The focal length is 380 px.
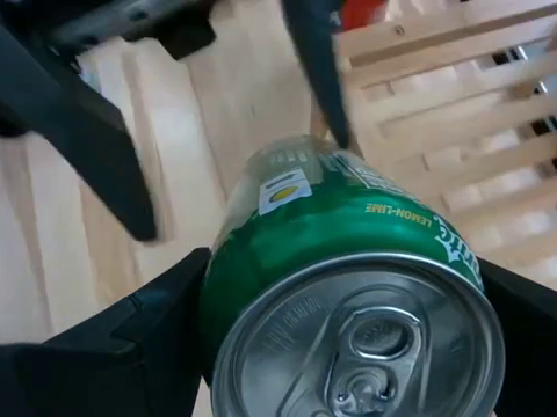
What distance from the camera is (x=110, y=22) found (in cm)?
13.8

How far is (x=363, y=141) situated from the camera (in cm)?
22.4

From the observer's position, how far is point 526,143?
0.719 ft

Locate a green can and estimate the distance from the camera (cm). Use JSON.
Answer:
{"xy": [345, 266], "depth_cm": 6.2}

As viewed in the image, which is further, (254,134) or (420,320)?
(254,134)

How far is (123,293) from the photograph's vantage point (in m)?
0.37

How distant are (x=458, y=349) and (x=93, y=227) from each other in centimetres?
39.2

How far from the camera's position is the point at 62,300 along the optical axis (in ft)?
1.22

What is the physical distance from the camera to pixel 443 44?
0.24m

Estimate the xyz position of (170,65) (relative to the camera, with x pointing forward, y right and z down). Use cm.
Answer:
(44.8, -12.5, -16.7)

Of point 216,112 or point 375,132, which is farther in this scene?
point 216,112

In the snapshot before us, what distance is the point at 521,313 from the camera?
70 millimetres

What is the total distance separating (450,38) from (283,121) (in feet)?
0.68

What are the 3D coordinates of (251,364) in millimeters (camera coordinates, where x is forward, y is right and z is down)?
(66, -5, 27)

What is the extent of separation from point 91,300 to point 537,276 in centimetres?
36.8

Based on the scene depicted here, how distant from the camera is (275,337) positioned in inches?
2.57
